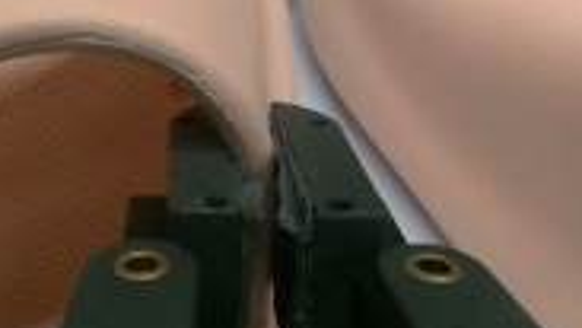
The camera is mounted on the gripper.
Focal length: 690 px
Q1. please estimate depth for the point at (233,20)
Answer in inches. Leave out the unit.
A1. 4.2

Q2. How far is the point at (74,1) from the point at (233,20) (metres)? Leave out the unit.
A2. 0.027

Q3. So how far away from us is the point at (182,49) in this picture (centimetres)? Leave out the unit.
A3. 9.0

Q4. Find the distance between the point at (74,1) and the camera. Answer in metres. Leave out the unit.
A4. 0.088

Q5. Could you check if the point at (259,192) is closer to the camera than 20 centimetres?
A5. Yep.

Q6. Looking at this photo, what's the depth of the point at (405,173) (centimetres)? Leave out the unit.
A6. 21.0

